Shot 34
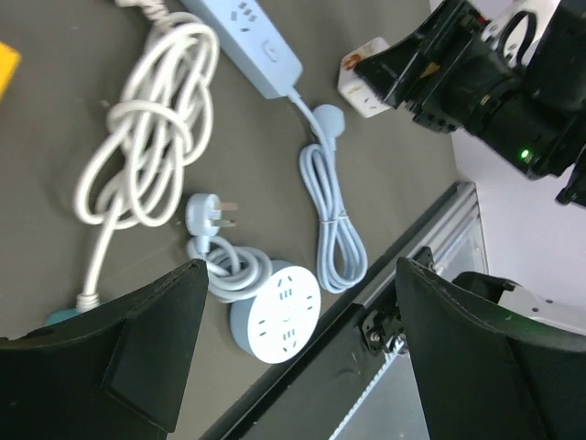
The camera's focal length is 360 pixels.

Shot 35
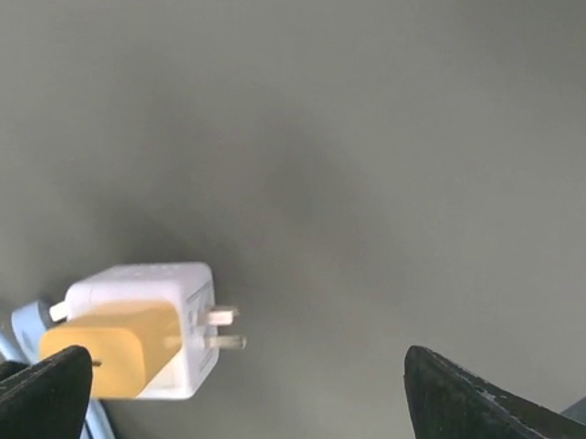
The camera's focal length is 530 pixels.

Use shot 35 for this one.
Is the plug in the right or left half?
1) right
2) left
2)
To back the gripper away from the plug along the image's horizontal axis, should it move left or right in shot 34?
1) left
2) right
2)
